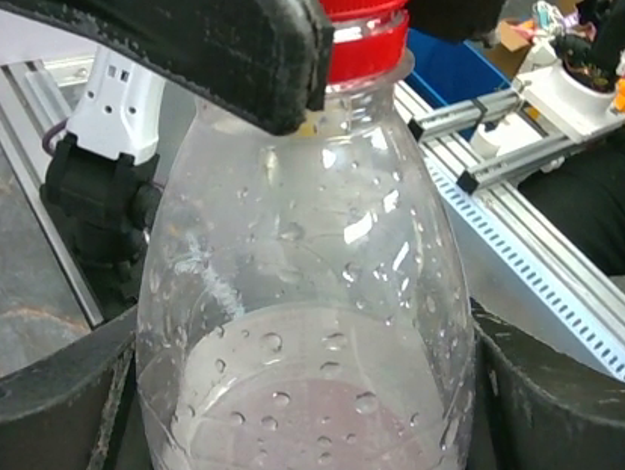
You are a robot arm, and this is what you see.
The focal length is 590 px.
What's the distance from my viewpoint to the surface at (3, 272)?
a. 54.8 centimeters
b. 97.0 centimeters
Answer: a
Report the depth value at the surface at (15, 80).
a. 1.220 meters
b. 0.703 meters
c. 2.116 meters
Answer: b
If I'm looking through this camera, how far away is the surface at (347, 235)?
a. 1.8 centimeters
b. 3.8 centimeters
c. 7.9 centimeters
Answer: c
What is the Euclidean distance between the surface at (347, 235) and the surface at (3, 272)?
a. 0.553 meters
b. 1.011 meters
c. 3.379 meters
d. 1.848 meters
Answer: a
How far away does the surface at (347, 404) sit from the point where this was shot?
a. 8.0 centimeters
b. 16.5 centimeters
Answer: a
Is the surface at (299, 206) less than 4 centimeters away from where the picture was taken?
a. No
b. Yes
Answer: a
